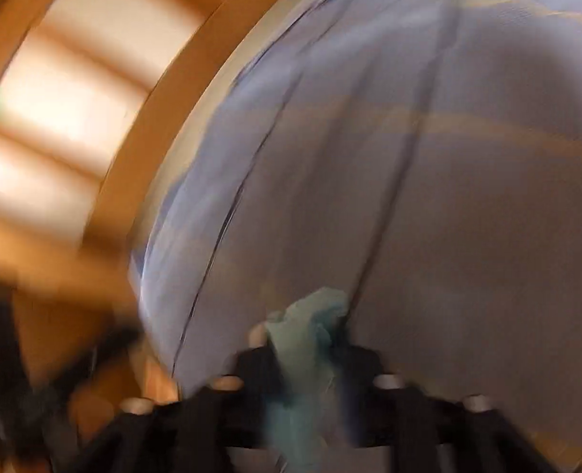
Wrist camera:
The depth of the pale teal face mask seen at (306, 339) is 10.1 cm.
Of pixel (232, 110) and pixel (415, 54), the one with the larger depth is pixel (232, 110).
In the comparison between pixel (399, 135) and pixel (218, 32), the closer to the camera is pixel (399, 135).
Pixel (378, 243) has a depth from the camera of 14.0 cm.
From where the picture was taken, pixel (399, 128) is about 15.2 cm away.
